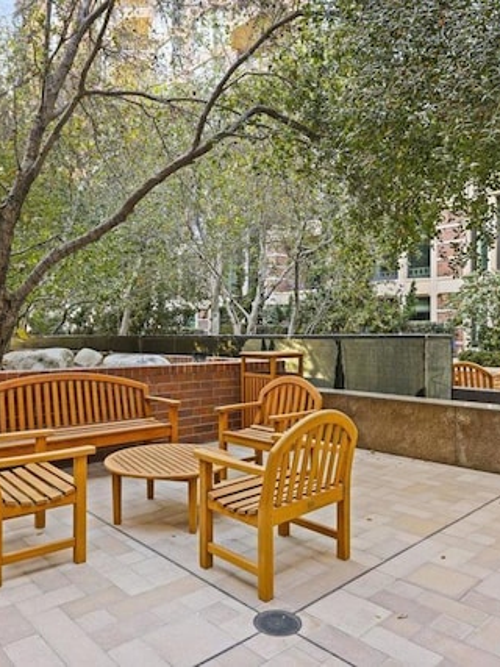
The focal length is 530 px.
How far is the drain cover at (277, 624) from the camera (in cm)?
252.4
